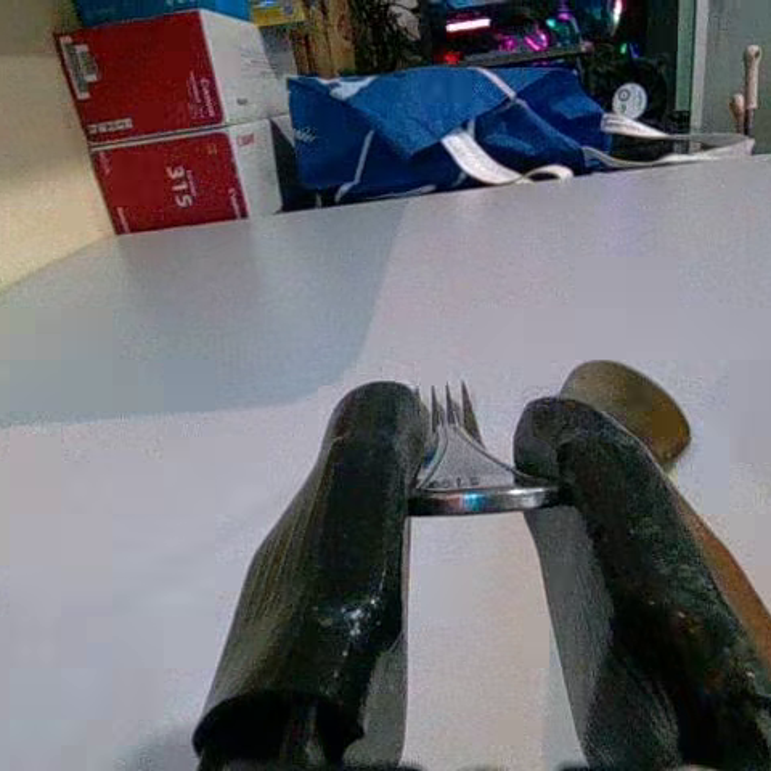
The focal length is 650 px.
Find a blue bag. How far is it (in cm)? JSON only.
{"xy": [426, 129], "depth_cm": 70.0}
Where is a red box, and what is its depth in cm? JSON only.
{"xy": [190, 71], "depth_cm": 63.7}
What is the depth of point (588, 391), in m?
0.229
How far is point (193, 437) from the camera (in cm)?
25.9
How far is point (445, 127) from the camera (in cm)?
70.3
